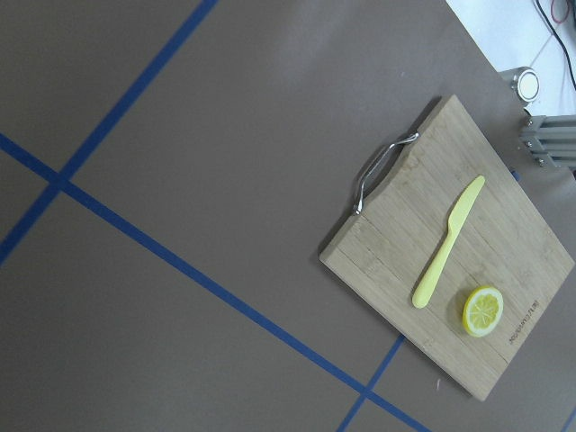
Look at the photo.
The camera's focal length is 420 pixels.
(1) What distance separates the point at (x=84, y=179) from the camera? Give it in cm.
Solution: 35.1 centimetres
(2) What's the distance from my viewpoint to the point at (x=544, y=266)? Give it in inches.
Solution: 22.5 inches
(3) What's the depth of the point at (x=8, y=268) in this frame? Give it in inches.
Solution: 13.4 inches
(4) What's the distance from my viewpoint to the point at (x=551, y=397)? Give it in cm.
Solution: 64.1 centimetres
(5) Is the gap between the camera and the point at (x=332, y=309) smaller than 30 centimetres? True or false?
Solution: False
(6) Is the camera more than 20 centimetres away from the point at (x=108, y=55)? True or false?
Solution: True
